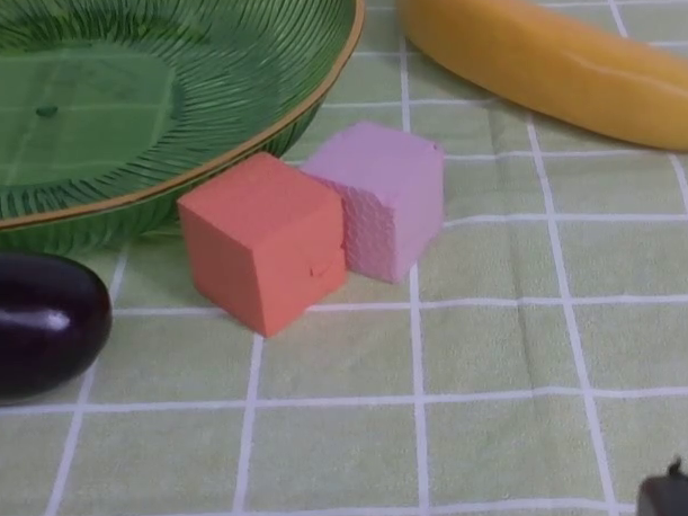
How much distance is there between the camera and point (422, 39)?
418mm

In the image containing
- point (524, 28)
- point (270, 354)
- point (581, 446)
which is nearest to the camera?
point (581, 446)

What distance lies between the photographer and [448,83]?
1.358 ft

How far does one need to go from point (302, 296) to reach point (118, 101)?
0.484 feet

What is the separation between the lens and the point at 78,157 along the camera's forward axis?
0.387m

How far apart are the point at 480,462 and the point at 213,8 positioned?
0.265 metres

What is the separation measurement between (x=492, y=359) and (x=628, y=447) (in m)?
0.048

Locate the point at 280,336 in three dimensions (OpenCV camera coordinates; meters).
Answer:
(-0.019, 0.024, 0.309)

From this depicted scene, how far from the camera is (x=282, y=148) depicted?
342mm

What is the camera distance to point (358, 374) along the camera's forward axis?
0.295m

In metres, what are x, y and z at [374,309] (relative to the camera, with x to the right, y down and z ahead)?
(0.009, 0.016, 0.316)

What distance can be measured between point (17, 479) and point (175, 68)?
0.211 meters

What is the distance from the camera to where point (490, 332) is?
0.305 metres

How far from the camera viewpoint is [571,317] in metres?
0.308

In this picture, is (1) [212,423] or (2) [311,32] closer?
(1) [212,423]

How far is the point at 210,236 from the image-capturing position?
300 millimetres

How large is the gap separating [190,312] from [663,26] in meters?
0.250

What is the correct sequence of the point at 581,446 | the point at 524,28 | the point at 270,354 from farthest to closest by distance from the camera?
the point at 524,28 > the point at 270,354 > the point at 581,446

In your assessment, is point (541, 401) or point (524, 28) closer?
point (541, 401)

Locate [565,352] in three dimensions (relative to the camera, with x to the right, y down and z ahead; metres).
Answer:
(0.065, 0.028, 0.297)

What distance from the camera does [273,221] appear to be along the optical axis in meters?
0.295

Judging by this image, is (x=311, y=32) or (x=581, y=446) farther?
(x=311, y=32)

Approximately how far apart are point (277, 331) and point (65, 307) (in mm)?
66
